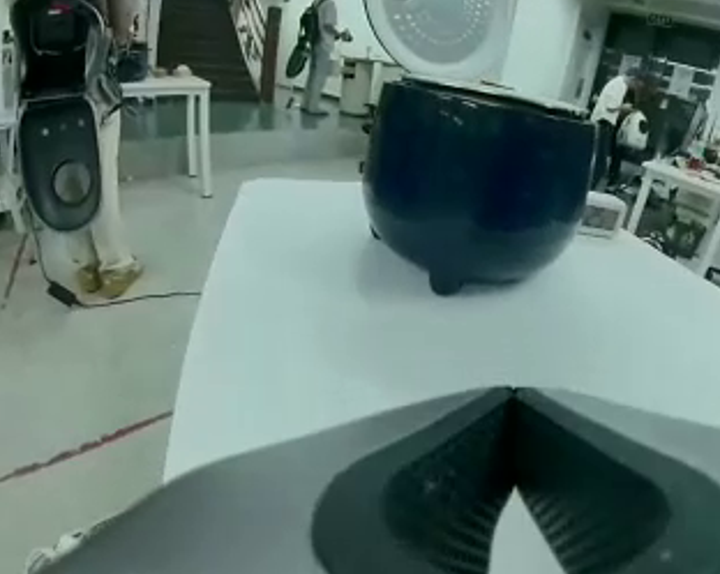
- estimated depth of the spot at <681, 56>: 2606 millimeters
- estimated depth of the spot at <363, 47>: 4096 millimeters
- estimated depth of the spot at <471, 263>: 342 millimeters
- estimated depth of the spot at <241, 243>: 465 millimeters
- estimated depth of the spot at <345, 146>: 3551 millimeters
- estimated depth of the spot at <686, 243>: 1950 millimeters
